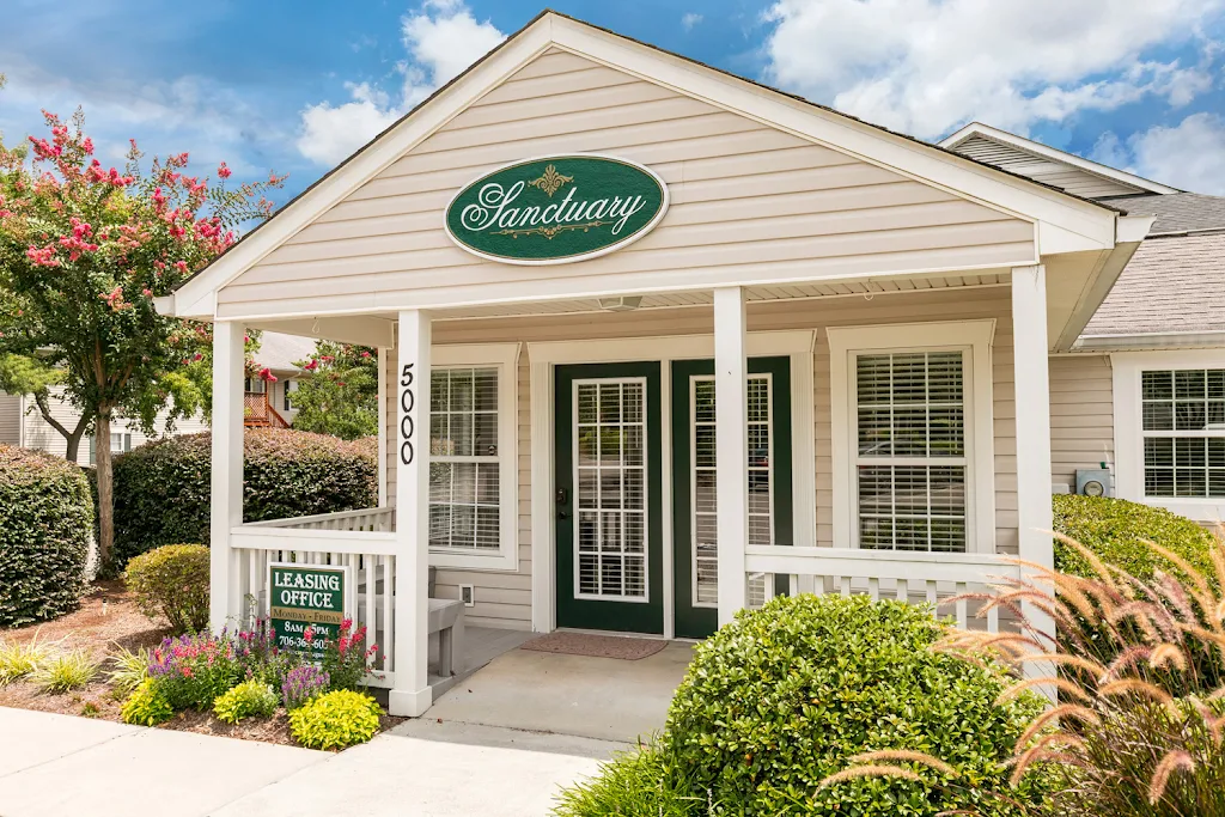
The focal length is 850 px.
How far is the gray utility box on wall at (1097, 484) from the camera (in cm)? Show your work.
Endpoints: (1075, 482), (1113, 482)
Real size ≈ 37.5 cm
Size in pixels = 1113 - 1075 = 38 px
Depth = focal length * real size / size in pixels = 850 * 37.5 / 38 = 838.8 cm
